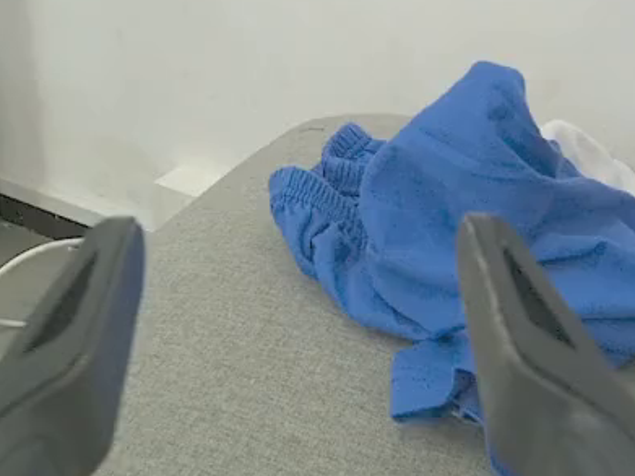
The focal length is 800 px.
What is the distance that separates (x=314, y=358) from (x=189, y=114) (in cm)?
59.3

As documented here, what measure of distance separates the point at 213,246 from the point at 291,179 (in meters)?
0.072

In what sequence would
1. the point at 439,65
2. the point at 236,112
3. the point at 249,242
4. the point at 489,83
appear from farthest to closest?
1. the point at 236,112
2. the point at 439,65
3. the point at 249,242
4. the point at 489,83

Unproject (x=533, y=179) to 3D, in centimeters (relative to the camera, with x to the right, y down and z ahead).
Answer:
(8.1, -2.2, 29.7)

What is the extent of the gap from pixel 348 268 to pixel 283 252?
6.8cm

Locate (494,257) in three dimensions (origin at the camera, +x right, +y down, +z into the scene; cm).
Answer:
(2.1, 0.2, 9.6)

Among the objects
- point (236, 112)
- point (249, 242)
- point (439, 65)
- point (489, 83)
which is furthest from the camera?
point (236, 112)

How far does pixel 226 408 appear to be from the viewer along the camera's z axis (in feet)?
1.072

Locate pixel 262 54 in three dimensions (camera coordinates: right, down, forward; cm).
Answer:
(-5.6, -18.9, 80.6)

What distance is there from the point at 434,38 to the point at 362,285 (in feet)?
1.376

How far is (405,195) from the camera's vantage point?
329 mm

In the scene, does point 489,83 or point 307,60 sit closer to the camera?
point 489,83

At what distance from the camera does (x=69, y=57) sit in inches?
36.73

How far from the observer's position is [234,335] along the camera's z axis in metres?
0.366

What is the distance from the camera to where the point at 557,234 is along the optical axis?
12.42 inches

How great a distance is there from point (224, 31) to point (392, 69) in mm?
187

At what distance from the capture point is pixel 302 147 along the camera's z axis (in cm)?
55.2

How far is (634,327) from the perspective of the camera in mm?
309

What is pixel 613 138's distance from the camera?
26.70 inches

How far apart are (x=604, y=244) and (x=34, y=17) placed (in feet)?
2.645

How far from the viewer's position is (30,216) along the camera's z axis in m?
1.114
